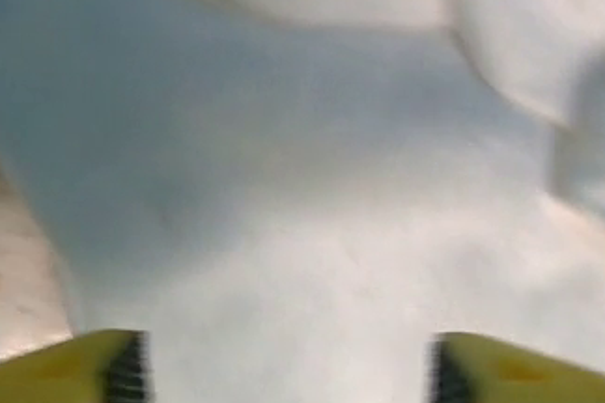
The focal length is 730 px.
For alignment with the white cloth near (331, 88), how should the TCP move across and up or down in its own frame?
0.9 cm to the right, 0.8 cm up
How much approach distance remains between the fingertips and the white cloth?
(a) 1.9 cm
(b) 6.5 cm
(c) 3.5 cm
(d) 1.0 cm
(b)
